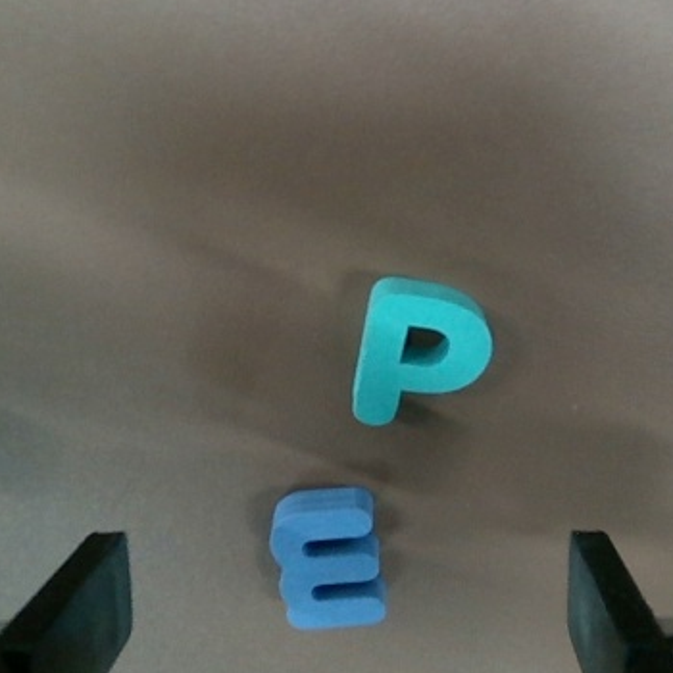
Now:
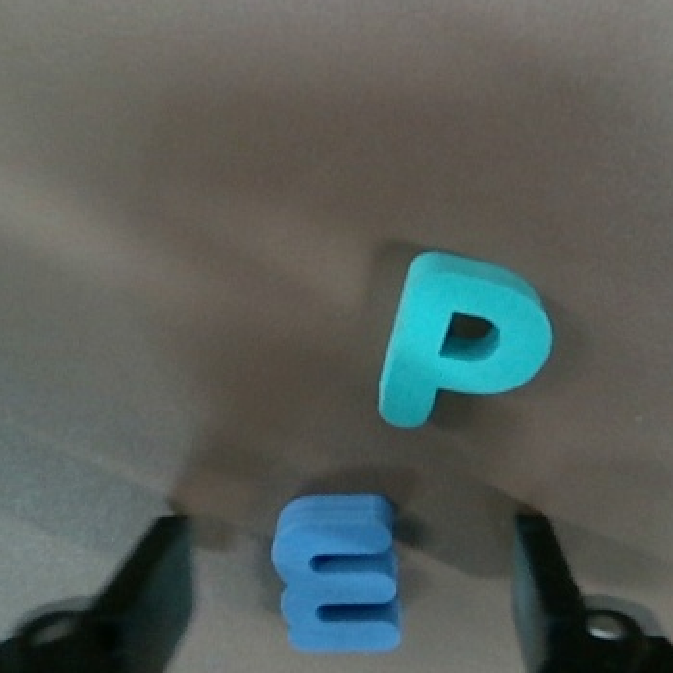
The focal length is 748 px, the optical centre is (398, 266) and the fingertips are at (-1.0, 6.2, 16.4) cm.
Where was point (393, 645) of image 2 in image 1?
[379, 618]
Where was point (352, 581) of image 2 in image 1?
[341, 563]
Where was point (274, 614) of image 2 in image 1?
[273, 595]
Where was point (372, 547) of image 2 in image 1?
[356, 532]
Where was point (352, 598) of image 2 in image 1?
[342, 578]
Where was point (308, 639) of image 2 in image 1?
[305, 617]
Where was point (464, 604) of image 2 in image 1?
[439, 577]
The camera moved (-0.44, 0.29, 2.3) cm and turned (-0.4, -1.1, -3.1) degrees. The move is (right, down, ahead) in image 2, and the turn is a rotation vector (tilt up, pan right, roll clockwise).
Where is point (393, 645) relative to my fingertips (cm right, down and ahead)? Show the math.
Same point in image 1: (379, 618)
Lens distortion: small
Corrected for the turn = (379, 618) rotated by (0.4, 1.1, 3.1) degrees = (375, 610)
Shift in y = 610 − 645 = -35 px
Pixels from centre = 610 − 266 = 344 px
Depth = (focal length × move down − pixels from centre × move ahead) / shift = (748 × 0.29 − 344 × 2.3) / (-35) = (216.92 − 791.2) / (-35) = -574.28 / (-35) = 16.4 cm
Right of the camera = (x − centre x) × depth / focal length = (393 − 398) × 16.4 / 748 = -0.1 cm
Down from the camera = (y − centre y) × depth / focal length = (645 − 266) × 16.4 / 748 = 8.3 cm
From the fingertips = (right, down, depth) − fingertips = (-0.1, 8.3, 16.4) − (-1.0, 6.2, 16.4) = (0.9, 2.1, 0.0) cm
Between the fingers? no
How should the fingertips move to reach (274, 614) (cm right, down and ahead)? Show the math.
Same point in image 1: (273, 595)
Lens distortion: small
Corrected for the turn = (273, 595) rotated by (0.4, 1.1, 3.1) degrees = (271, 581)
Shift in y = 581 − 614 = -33 px
Pixels from centre = 581 − 266 = 315 px
Depth = (focal length × move down − pixels from centre × move ahead) / shift = (748 × 0.29 − 315 × 2.3) / (-33) = (216.92 − 724.5) / (-33) = -507.58 / (-33) = 15.4 cm
Right of the camera = (x − centre x) × depth / focal length = (274 − 398) × 15.4 / 748 = -2.6 cm
Down from the camera = (y − centre y) × depth / focal length = (614 − 266) × 15.4 / 748 = 7.2 cm
From the fingertips = (right, down, depth) − fingertips = (-2.6, 7.2, 15.4) − (-1.0, 6.2, 16.4) = (-1.6, 1.0, -1.0) cm
Between the fingers? yes
